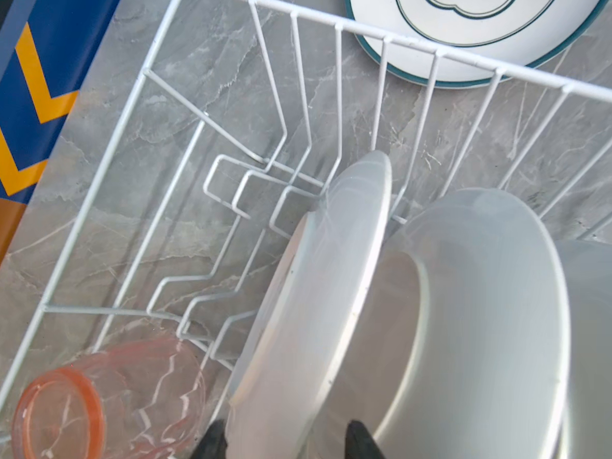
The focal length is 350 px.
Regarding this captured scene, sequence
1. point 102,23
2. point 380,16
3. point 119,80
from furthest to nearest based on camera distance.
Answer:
1. point 102,23
2. point 119,80
3. point 380,16

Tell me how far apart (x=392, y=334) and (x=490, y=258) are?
0.151 ft

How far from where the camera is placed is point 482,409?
10.1 centimetres

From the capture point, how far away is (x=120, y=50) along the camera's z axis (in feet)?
1.187

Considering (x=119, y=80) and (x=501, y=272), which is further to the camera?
(x=119, y=80)

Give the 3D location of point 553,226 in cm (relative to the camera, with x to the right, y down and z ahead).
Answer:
(16.4, -0.1, 24.3)

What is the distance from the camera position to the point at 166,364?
241 millimetres

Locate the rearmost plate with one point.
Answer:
[318,289]

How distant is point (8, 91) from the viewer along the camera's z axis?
0.334m

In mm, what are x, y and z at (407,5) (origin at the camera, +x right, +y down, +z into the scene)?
(78, -163, 284)

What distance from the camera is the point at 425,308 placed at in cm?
13.4

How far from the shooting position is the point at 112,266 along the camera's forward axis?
0.325m

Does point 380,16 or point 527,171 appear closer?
point 527,171

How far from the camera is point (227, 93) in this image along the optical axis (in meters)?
0.321

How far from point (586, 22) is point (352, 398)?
0.264 meters

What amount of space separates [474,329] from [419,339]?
0.067ft

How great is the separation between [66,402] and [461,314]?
20.6 centimetres

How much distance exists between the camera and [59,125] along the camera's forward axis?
39.0cm

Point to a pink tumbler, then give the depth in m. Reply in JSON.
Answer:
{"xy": [108, 412], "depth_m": 0.186}
